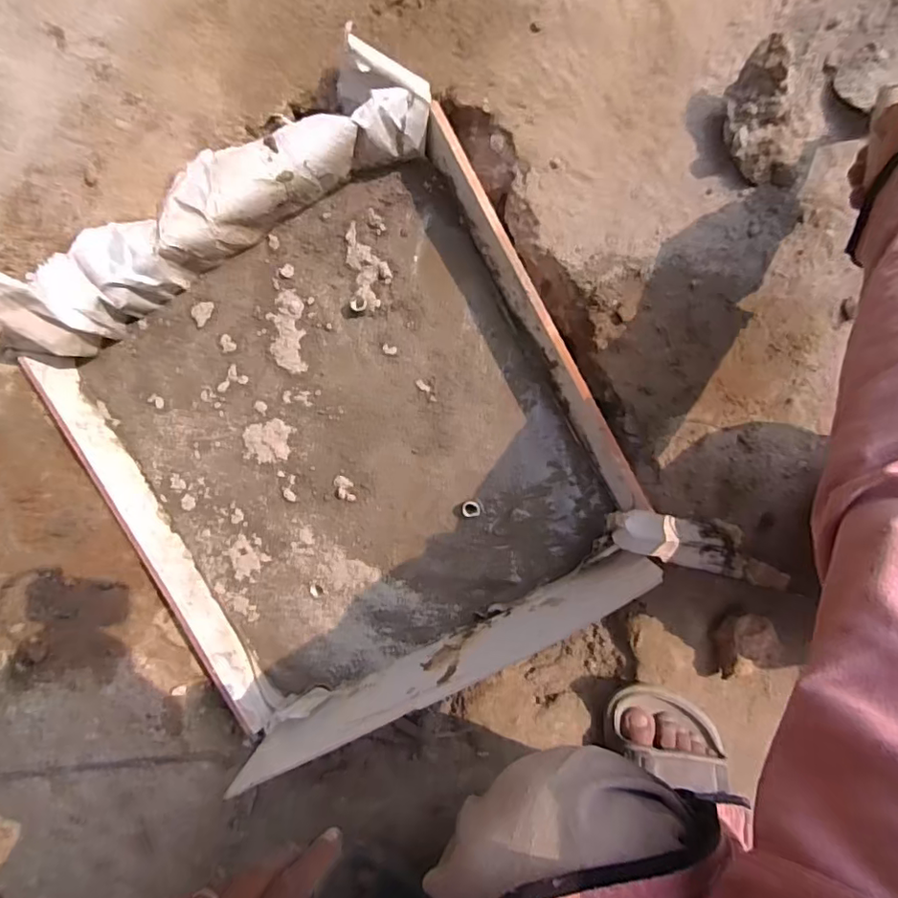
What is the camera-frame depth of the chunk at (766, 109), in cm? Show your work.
Edges: (772, 33), (780, 186)
Physical size across the view ≈ 14.2 cm
Size in pixels = √((780 - 772)² + (186 - 33)²) = 153 px
Focal length ≈ 550 px
Distance from the camera = focal length × physical size / size in pixels = 550 × 14.2 / 153 = 51.0 cm
